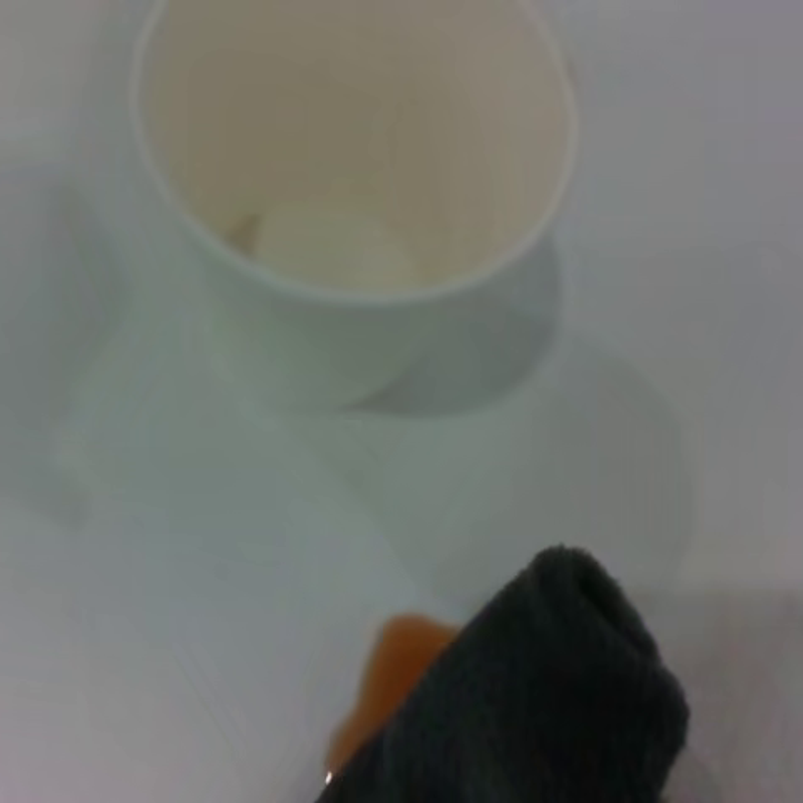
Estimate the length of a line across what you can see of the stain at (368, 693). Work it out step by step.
Real span ~ 3.6 cm
Opposite edges: (329, 743), (429, 617)
Span in pixels = sqrt((429 - 329)**2 + (743 - 617)**2) = 161 px
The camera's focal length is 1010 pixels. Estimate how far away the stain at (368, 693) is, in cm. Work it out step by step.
Depth = focal length * real span / span in pixels = 1010 * 3.6 / 161 = 22.6 cm
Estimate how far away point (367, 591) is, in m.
0.237
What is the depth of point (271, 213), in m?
0.256
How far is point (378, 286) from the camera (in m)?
0.254
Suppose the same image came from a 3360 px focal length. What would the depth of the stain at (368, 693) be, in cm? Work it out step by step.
Depth = focal length * real span / span in pixels = 3360 * 3.6 / 161 = 75.1 cm
